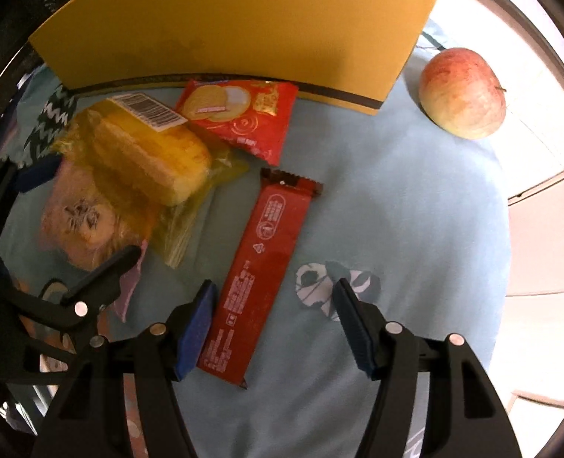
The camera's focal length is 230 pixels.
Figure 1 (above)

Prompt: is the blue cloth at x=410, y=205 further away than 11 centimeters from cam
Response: yes

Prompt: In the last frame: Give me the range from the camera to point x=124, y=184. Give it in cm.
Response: 10.1

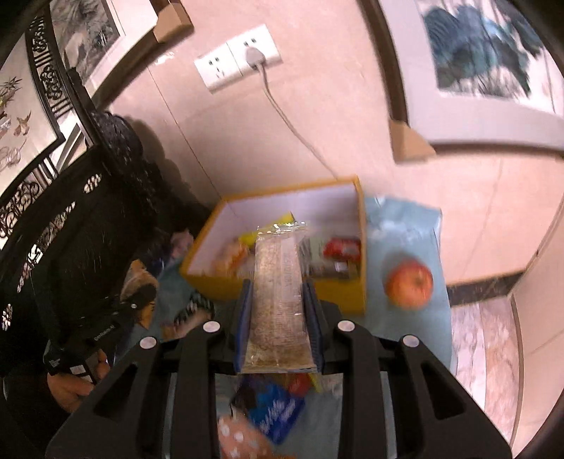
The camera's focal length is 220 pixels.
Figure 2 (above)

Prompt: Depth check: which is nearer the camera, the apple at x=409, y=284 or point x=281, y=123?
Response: apple at x=409, y=284

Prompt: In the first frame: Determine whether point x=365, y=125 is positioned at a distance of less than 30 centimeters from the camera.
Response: yes

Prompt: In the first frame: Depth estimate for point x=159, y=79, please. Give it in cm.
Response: 14.0

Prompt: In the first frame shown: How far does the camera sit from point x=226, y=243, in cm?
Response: 12.7

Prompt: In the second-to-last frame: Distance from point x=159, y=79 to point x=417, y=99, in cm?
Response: 22.4

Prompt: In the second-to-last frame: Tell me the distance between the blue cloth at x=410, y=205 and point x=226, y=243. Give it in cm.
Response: 11.9

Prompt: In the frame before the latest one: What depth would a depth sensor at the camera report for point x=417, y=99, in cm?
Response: 15.6

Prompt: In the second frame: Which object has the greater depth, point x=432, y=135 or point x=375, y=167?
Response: point x=375, y=167

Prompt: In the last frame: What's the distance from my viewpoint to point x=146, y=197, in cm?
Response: 55.6

